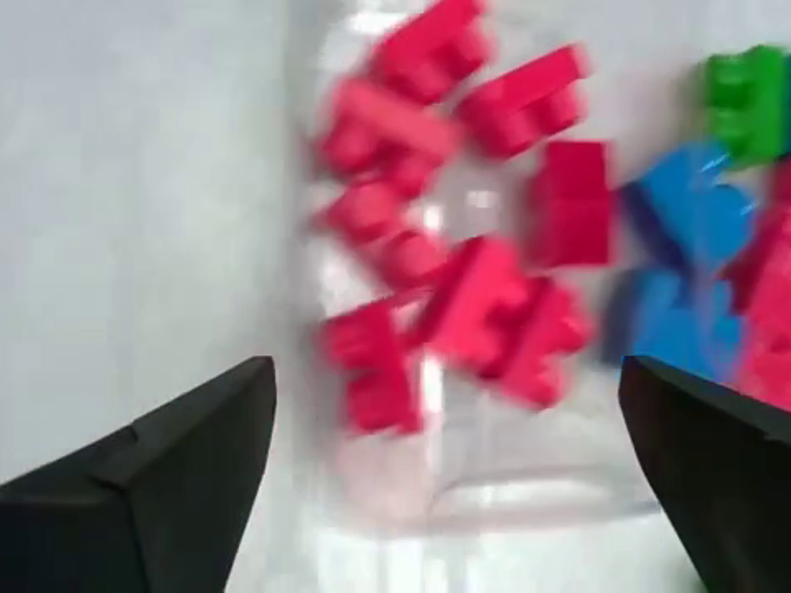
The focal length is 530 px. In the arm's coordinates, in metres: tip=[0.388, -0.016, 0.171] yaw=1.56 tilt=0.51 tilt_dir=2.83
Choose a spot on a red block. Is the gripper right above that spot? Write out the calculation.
Red block: at (523, 106)
Where the gripper would land: (366, 373)
Gap right in the picture ≈ 0.076 m
Gap up in the picture ≈ 0.134 m
Picture right, in the arm's axes = (cos(yaw), sin(yaw)) = (cos(1.56), sin(1.56)) = (0.011, 1.000)
Picture up, in the arm's axes = (-sin(yaw), cos(yaw)) = (-1.000, 0.011)
Move = gap right × picture right + gap up × picture up = 0.076 × (0.011, 1.000) + 0.134 × (-1.000, 0.011) = (-0.133, 0.077) m
New position = tip + move = (0.388, -0.016) + (-0.133, 0.077) = (0.255, 0.061) m
Distance to move = √((-0.133)² + 0.077²) = 0.154 m
Lined up (within 0.02 m)? 0.154 ≥ 0.02, so no
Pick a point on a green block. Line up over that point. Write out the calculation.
Green block: at (747, 76)
Where the gripper would land: (366, 373)
Gap right in the picture ≈ 0.218 m
Gap up in the picture ≈ 0.170 m
Picture right, in the arm's axes = (cos(yaw), sin(yaw)) = (cos(1.56), sin(1.56)) = (0.011, 1.000)
Picture up, in the arm's axes = (-sin(yaw), cos(yaw)) = (-1.000, 0.011)
Move = gap right × picture right + gap up × picture up = 0.218 × (0.011, 1.000) + 0.170 × (-1.000, 0.011) = (-0.168, 0.220) m
New position = tip + move = (0.388, -0.016) + (-0.168, 0.220) = (0.220, 0.204) m
Distance to move = √((-0.168)² + 0.220²) = 0.277 m
Lined up before moving (within 0.02 m)? 0.277 ≥ 0.02, so no
